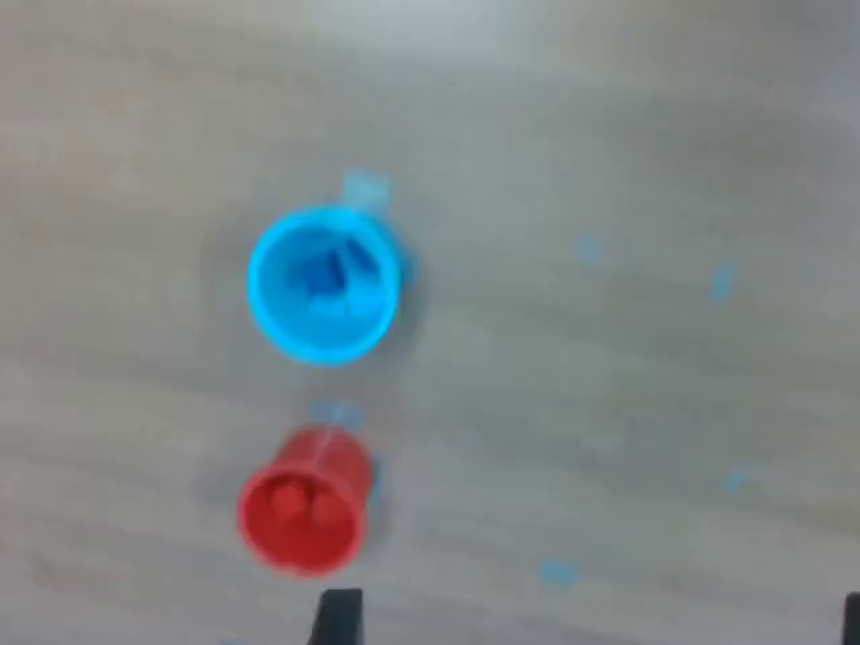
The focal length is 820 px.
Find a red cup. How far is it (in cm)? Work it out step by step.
Position in the image: (303, 520)
Edges: (262, 557), (366, 452)
Size in pixels = sqrt((366 - 262)^2 + (557 - 452)^2) = 148 px
Real size: about 10.9 cm
Depth = focal length * real size / size in pixels = 820 * 10.9 / 148 = 60.4 cm
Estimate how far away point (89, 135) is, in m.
0.589
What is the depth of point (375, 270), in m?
0.590
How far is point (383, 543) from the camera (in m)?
0.682
